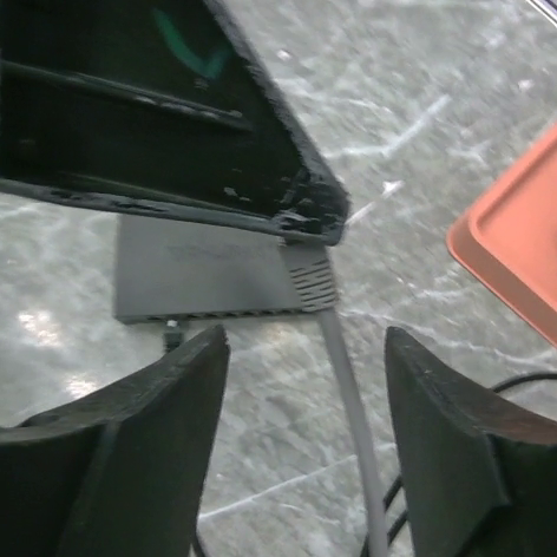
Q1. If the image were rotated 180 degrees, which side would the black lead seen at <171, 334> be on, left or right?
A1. right

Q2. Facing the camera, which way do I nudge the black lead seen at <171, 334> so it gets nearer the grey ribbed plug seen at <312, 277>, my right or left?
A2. left

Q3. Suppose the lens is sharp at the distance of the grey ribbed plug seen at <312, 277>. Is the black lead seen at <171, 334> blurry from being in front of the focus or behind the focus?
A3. behind the focus

